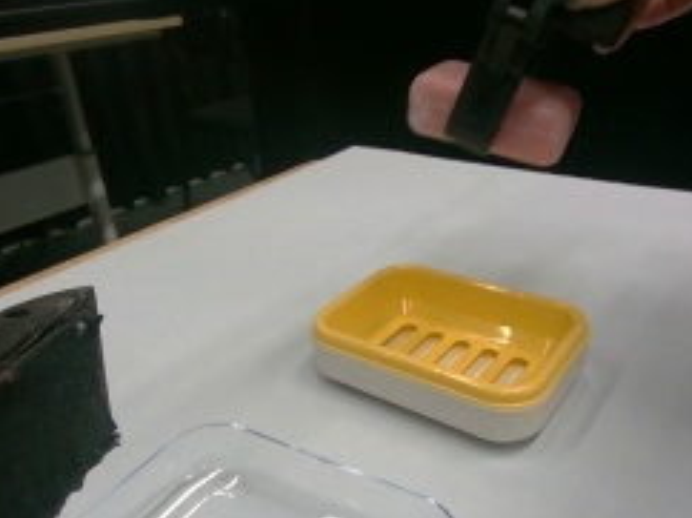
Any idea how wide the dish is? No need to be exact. ~134 millimeters.
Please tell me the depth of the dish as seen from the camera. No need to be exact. ~356 millimeters.
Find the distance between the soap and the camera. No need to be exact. ~284 millimeters.
